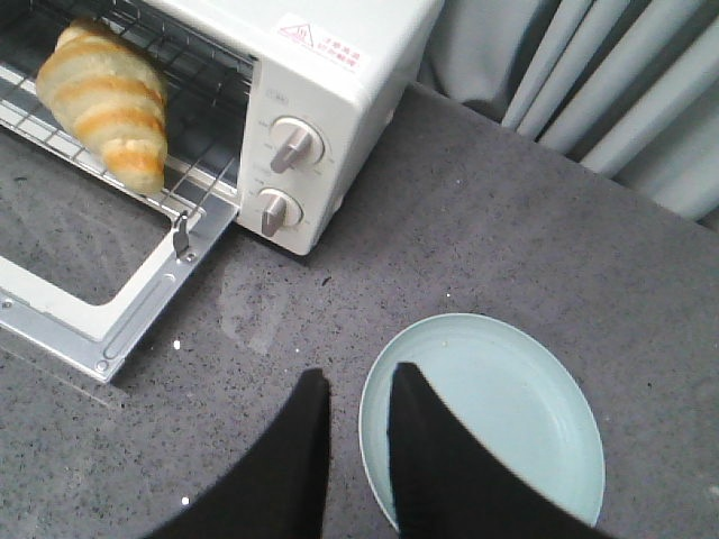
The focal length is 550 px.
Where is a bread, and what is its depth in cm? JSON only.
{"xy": [98, 84], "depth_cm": 36.7}
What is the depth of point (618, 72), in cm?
56.5
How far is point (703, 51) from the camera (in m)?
0.520
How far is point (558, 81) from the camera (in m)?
0.588
